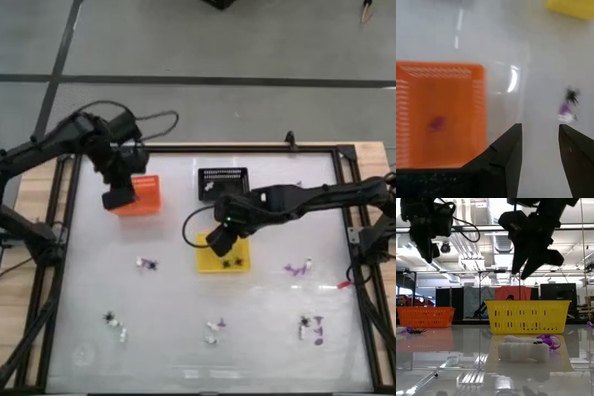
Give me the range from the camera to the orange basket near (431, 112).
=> ~10.8 inches
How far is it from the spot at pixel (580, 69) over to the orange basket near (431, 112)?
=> ~10.2 inches
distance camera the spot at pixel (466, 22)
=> ~11.0 inches
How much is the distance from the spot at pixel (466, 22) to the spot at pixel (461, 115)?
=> ~5.5 inches
